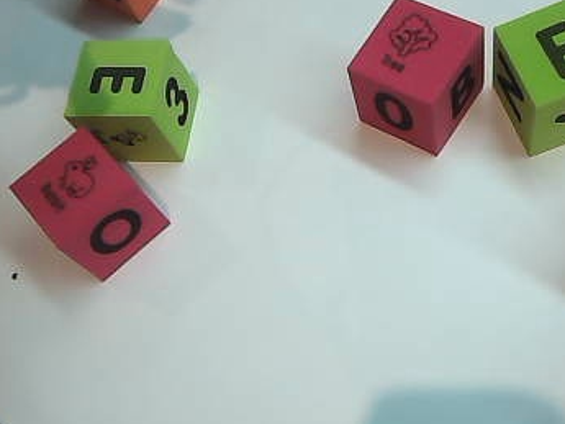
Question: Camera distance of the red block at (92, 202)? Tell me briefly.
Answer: Estimated at 38.4 cm.

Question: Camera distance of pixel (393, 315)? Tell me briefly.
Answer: Estimated at 37.3 cm.

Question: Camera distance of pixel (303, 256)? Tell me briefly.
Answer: Estimated at 39.8 cm.

